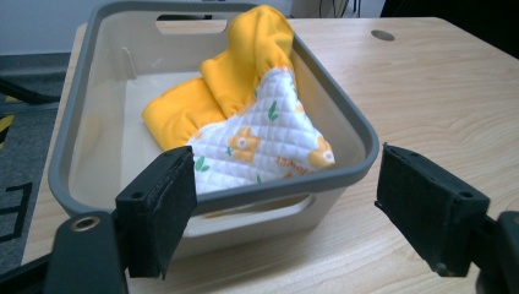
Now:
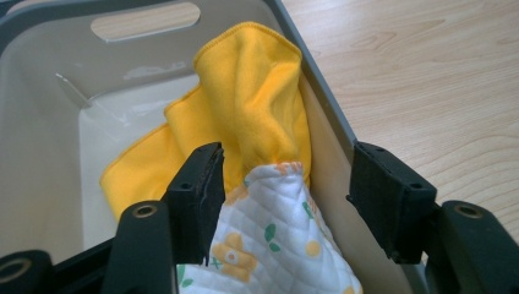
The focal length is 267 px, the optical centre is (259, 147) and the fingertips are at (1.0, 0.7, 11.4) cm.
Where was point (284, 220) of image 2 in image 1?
[282, 94]
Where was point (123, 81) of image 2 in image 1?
[163, 66]
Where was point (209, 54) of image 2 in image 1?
[239, 22]
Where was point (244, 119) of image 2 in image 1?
[260, 44]
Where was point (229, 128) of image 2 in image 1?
[248, 61]
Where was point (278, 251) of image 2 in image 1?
[277, 118]
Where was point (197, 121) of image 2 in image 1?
[223, 71]
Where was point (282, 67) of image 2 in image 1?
[282, 34]
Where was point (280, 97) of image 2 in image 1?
[281, 44]
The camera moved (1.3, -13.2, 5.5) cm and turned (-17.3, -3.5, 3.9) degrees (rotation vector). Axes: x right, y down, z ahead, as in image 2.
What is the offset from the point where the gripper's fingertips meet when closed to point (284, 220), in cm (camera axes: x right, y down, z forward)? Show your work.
In image 1: (282, 94)
Lens distortion: small
With the camera's turn undone = (282, 94) rotated by (17.3, 3.5, -3.9) degrees = (295, -1)
Parallax in y = -1 - 220 = -221 px
Pixels from centre = -1 - 147 = -148 px
Depth = (focal length * move down - pixels from centre * move ahead) / parallax = (267 * (-13.2) - (-148) * 5.5) / (-221) = (-3524.4 - (-814)) / (-221) = -2710.4 / (-221) = 12.3 cm
Right of the camera = (x - centre x) * depth / focal length = (284 - 259) * 12.3 / 267 = 1.2 cm
Down from the camera = (y - centre y) * depth / focal length = (220 - 147) * 12.3 / 267 = 3.4 cm
Offset = (right, down, depth) - fingertips = (1.2, 3.4, 12.3) - (1.0, 0.7, 11.4) = (0.2, 2.7, 0.9) cm
Would closing now pinch that exact spot? no
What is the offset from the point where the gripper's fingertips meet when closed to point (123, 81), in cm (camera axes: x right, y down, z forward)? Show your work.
In image 1: (163, 66)
Lens distortion: small
With the camera's turn undone = (163, 66) rotated by (17.3, 3.5, -3.9) degrees = (159, -23)
Parallax in y = -23 - 81 = -104 px
Pixels from centre = -23 - 147 = -170 px
Depth = (focal length * move down - pixels from centre * move ahead) / parallax = (267 * (-13.2) - (-170) * 5.5) / (-104) = (-3524.4 - (-935)) / (-104) = -2589.4 / (-104) = 24.9 cm
Right of the camera: about -12.9 cm
Down from the camera: about -6.2 cm
Offset = (right, down, depth) - fingertips = (-12.9, -6.2, 24.9) - (1.0, 0.7, 11.4) = (-13.9, -6.9, 13.5) cm
Would closing now pinch that exact spot? no
